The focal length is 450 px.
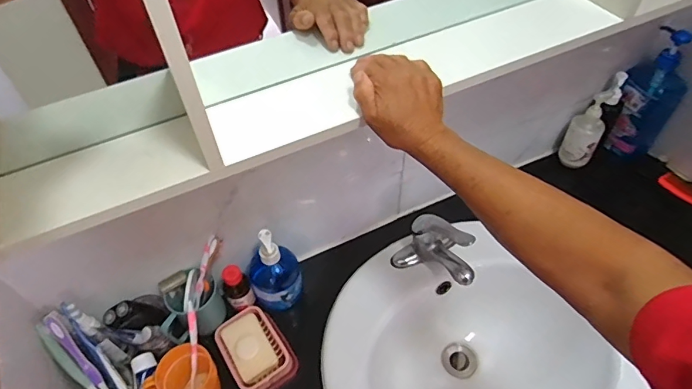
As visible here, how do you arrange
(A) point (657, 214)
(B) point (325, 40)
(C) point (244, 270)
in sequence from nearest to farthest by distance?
(B) point (325, 40), (C) point (244, 270), (A) point (657, 214)

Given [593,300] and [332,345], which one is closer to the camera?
[593,300]

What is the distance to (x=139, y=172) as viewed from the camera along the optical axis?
1.508 ft

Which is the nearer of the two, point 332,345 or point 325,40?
point 325,40

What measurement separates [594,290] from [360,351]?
43.3 centimetres

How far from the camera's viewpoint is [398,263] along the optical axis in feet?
2.657

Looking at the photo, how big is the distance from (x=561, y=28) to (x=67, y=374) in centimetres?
80.5

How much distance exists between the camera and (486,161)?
1.496 feet

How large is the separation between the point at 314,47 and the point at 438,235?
36.5 centimetres

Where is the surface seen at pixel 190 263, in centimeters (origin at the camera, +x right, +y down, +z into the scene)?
(-24.6, 11.0, 71.1)

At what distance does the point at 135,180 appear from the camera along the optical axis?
17.86 inches

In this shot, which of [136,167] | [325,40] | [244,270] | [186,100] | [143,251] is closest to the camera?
[186,100]

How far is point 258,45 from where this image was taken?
0.595 meters

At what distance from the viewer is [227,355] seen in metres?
0.701

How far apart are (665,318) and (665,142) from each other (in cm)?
75.9

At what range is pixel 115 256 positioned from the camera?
2.152ft

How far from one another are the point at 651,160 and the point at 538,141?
23.1cm

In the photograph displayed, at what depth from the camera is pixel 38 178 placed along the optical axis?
460 millimetres

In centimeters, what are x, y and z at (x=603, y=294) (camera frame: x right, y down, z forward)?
(20.9, 8.2, 37.9)

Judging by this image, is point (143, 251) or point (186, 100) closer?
point (186, 100)

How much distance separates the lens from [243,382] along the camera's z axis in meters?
0.674

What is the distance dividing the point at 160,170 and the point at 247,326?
14.02 inches

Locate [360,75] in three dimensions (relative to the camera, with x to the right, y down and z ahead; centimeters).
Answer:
(1.5, -12.9, 49.2)
